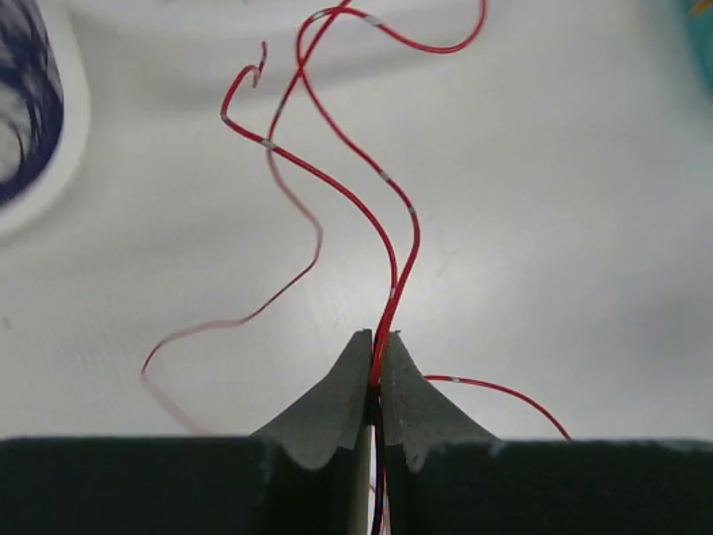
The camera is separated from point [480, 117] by 16.4 inches.
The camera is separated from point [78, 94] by 11.3 inches.
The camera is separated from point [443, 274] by 15.9 inches.
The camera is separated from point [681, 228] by 17.4 inches.
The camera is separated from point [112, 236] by 14.4 inches.
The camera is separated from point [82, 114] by 11.3 inches.
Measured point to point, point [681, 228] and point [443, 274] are 8.6 inches apart.
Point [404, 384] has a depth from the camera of 4.0 inches.
